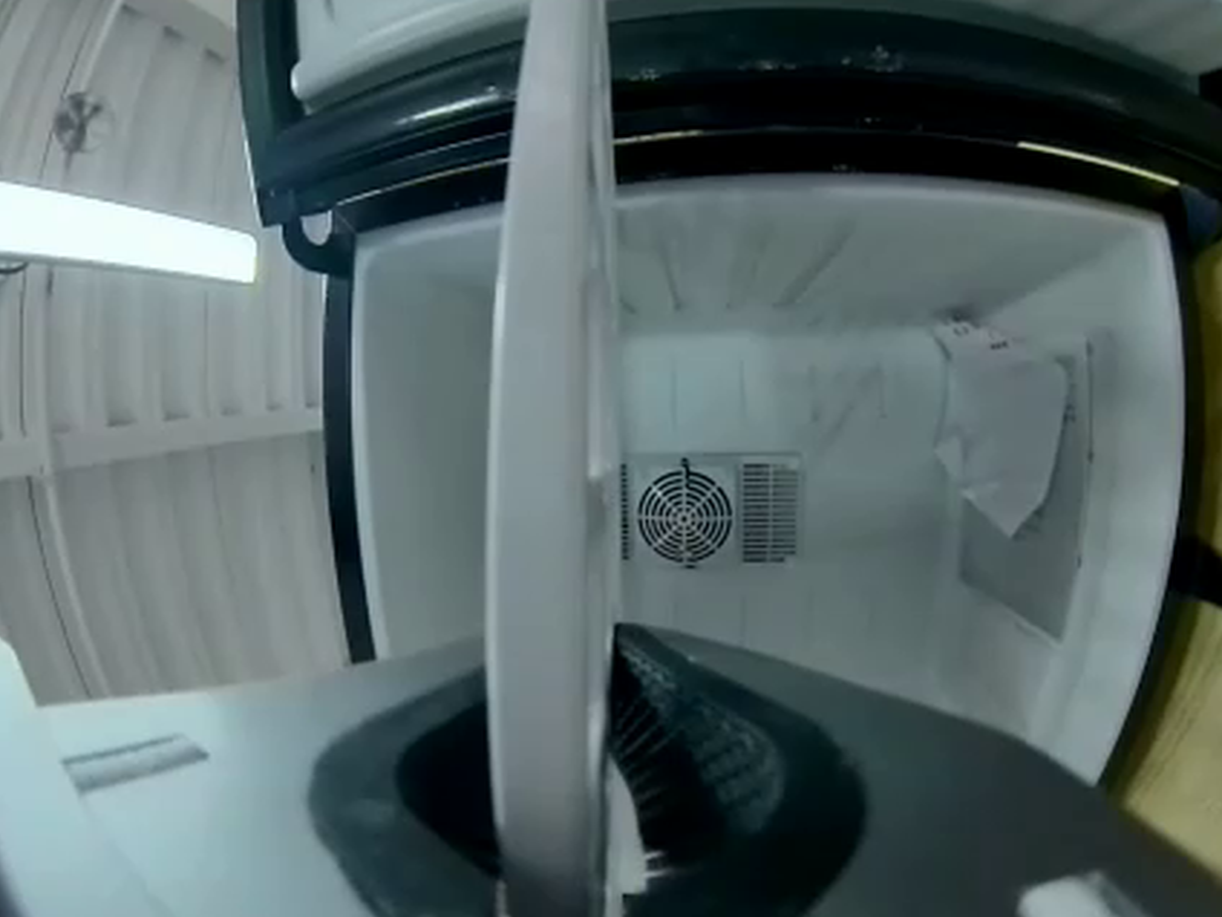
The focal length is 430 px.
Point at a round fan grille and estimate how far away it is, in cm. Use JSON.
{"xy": [684, 514], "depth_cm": 25.4}
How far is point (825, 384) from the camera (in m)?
0.24
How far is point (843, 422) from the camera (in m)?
0.24
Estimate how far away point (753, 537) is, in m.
0.25
